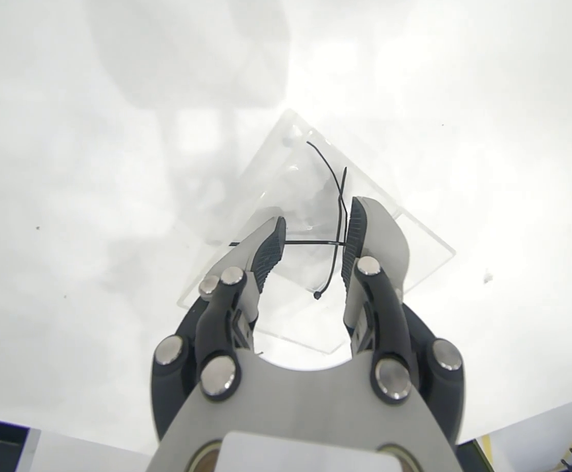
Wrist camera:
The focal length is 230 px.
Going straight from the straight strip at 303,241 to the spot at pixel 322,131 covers 68 mm.
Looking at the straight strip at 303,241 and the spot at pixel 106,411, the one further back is the spot at pixel 106,411.
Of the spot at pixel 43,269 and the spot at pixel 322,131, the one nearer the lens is the spot at pixel 322,131.
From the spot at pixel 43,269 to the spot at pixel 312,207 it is 156 mm.
